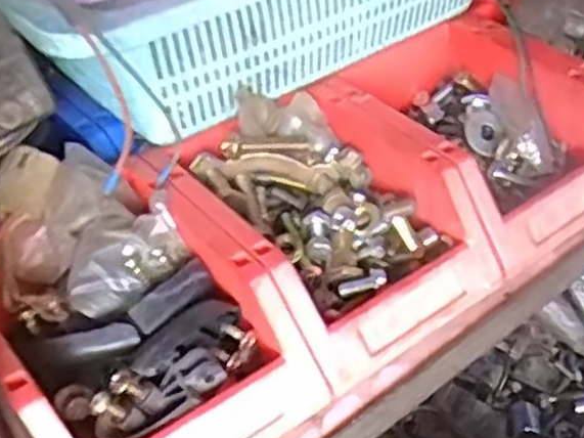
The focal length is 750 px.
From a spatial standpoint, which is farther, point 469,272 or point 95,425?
point 469,272

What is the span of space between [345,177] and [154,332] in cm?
13.5

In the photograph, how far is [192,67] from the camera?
379 mm

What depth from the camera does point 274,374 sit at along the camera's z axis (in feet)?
1.036

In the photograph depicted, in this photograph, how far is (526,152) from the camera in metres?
0.420

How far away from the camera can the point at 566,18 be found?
0.451 meters

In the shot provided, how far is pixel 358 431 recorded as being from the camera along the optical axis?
0.337 meters

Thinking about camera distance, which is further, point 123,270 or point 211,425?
point 123,270

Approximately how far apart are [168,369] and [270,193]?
125 mm

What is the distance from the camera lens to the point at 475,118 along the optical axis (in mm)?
436

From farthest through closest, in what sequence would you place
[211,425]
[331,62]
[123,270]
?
[331,62] > [123,270] > [211,425]

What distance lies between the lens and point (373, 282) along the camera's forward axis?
1.168 feet

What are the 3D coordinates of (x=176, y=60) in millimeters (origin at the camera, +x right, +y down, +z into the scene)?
(-51, -71, 372)

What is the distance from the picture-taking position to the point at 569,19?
450 mm

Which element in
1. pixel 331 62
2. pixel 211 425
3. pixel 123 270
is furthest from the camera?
pixel 331 62

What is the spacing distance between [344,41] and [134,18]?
0.397 ft

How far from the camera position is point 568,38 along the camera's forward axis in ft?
1.553

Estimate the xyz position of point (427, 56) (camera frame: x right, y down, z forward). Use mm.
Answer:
(88, -103, 494)

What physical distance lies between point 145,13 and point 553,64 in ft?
0.712

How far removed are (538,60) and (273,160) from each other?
0.161m

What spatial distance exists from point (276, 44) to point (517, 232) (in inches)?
6.02

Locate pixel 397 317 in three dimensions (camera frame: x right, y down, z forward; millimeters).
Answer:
(48, 45, 339)

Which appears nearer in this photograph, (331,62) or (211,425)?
(211,425)
